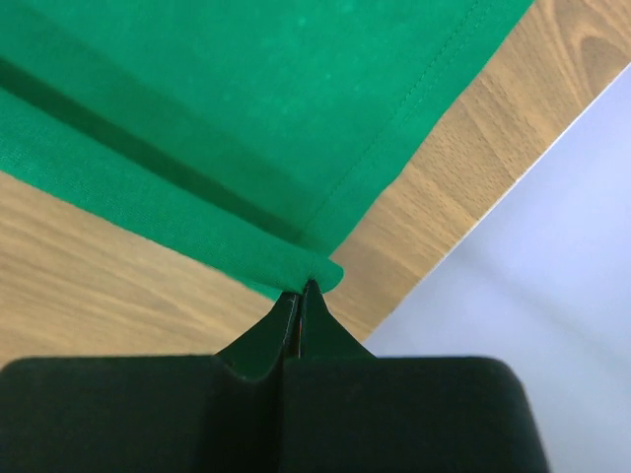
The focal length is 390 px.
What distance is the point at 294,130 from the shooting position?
6.26 inches

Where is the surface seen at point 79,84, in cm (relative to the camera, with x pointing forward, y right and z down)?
(13.5, -8.4, -5.4)

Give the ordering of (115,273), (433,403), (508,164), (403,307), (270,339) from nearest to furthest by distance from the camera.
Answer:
(433,403), (270,339), (115,273), (508,164), (403,307)

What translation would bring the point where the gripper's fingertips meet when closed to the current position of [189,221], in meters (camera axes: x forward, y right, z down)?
(0.012, -0.047, -0.027)

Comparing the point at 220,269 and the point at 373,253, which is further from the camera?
the point at 373,253

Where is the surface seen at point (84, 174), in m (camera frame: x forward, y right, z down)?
(0.146, -0.089, -0.024)

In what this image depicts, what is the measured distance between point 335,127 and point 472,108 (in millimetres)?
64

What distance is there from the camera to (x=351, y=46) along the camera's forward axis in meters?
0.149

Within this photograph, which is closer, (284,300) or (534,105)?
(284,300)

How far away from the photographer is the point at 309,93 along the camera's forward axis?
0.154m

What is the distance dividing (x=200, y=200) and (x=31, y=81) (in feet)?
0.228

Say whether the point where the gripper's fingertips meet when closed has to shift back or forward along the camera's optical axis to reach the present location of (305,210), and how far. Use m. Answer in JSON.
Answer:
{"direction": "forward", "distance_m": 0.028}

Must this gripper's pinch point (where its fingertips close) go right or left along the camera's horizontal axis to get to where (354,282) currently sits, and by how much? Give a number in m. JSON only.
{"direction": "right", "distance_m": 0.025}

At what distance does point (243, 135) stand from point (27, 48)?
7.5 centimetres

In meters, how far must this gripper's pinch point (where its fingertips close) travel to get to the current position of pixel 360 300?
0.068

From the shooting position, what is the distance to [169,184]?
15.5cm

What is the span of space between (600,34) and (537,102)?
0.121 feet

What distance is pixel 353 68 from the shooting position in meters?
0.153

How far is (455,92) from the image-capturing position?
0.548ft

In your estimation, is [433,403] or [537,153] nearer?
[433,403]

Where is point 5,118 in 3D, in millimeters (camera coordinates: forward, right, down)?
(132, -108, -41)

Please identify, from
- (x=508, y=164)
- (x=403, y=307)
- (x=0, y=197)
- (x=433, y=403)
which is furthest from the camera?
(x=403, y=307)

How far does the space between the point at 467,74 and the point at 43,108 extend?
16.6 centimetres

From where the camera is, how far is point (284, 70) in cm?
14.8

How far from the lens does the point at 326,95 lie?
0.510ft

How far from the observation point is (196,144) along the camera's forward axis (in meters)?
0.153

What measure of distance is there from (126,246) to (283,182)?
0.073 m
